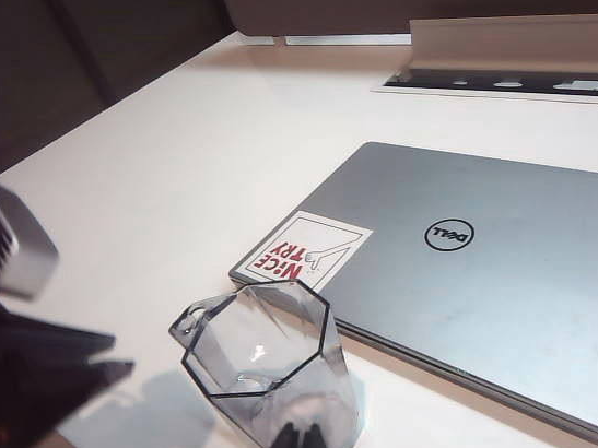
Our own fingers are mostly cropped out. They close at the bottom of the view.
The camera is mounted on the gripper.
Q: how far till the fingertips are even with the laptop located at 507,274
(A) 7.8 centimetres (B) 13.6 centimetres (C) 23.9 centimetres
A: (C) 23.9 centimetres
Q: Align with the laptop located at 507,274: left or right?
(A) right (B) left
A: (A) right
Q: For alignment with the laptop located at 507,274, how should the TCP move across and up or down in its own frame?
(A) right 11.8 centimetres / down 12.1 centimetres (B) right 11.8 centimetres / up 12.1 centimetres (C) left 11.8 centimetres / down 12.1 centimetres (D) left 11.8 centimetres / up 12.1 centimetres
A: (A) right 11.8 centimetres / down 12.1 centimetres
